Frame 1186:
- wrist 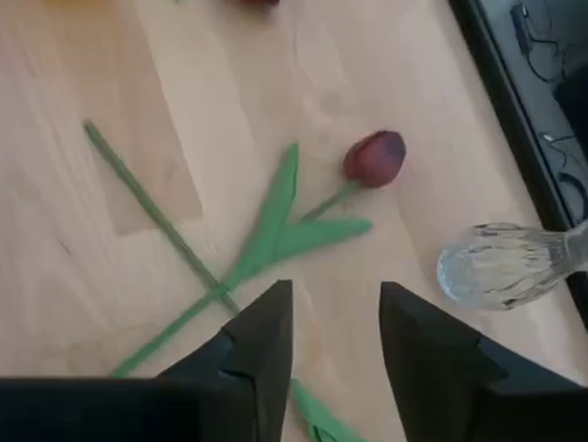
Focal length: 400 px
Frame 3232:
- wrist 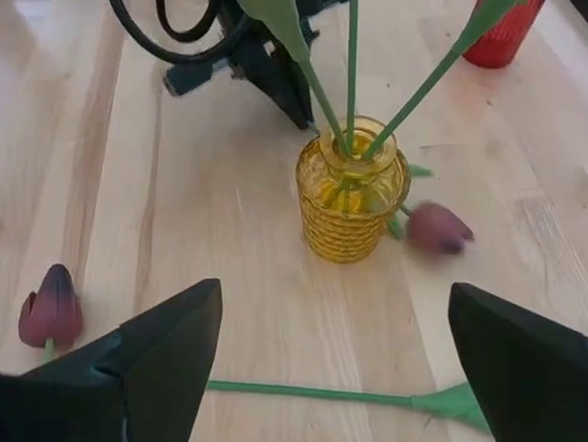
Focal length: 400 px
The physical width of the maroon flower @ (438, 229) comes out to 4.5 cm.
